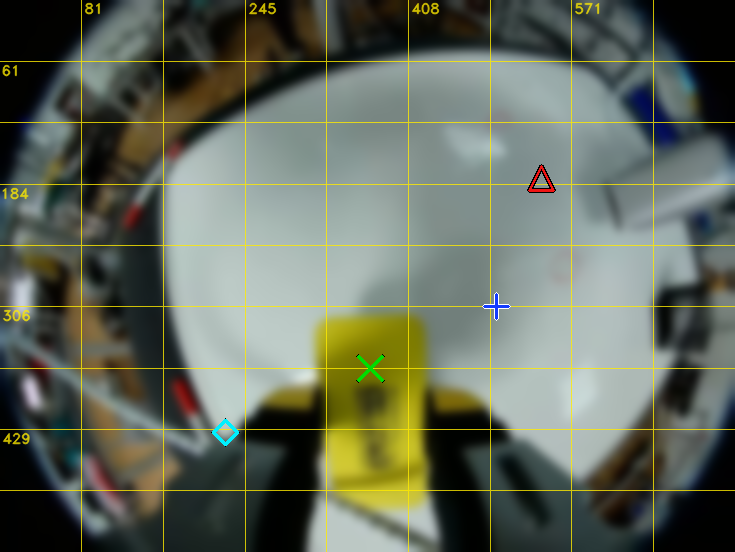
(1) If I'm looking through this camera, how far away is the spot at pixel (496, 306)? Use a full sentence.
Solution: The distance from the camera to the spot at pixel (496, 306) is 166 mm.
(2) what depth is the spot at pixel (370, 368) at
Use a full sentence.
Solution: The camera is separated from the spot at pixel (370, 368) by 99 mm.
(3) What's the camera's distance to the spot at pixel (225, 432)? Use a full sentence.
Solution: From the viewpoint of this photo, the spot at pixel (225, 432) is 163 mm away.
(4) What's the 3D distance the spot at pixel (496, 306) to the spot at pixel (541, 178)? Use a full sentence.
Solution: The real-world distance between the spot at pixel (496, 306) and the spot at pixel (541, 178) is approximately 137 mm.
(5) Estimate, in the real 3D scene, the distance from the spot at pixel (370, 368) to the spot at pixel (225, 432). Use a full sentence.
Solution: The distance from the spot at pixel (370, 368) to the spot at pixel (225, 432) is 184 mm.
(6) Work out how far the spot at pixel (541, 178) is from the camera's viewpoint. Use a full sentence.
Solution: The depth at the spot at pixel (541, 178) is 177 mm.
